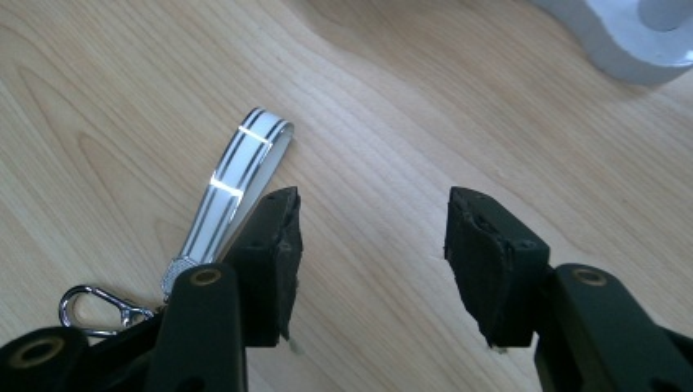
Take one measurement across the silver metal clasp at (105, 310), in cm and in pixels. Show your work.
Physical size ≈ 1.8 cm
Opposite edges: (96, 335), (112, 294)
Size in pixels = √((112 - 96)² + (335 - 294)²) = 44 px
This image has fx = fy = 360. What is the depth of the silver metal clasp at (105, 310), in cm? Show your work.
Distance = focal length · physical size / size in pixels = 360 · 1.8 / 44 = 14.7 cm
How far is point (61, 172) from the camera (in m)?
0.166
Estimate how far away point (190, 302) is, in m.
0.062
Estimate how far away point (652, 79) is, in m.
0.161
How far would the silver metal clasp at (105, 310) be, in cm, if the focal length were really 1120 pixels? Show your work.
Distance = focal length · physical size / size in pixels = 1120 · 1.8 / 44 = 45.8 cm
